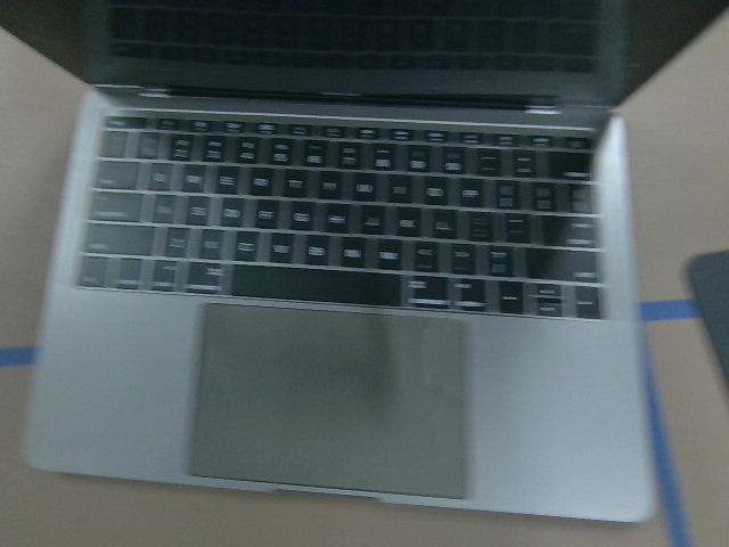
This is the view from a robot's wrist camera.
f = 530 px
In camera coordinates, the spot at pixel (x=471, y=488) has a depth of 251mm.
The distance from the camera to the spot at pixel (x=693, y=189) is 286mm.
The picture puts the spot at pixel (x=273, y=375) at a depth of 267mm.
